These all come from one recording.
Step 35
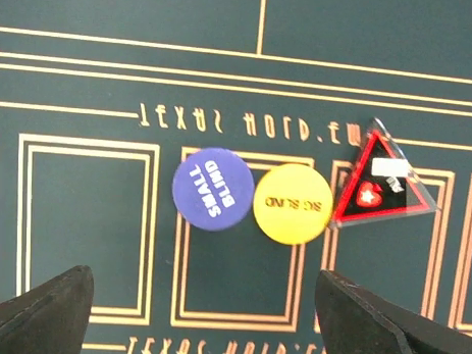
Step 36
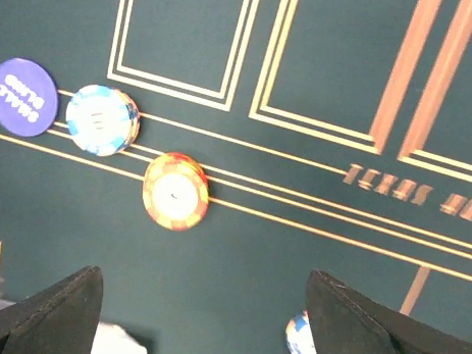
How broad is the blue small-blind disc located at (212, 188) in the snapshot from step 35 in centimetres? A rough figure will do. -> 5
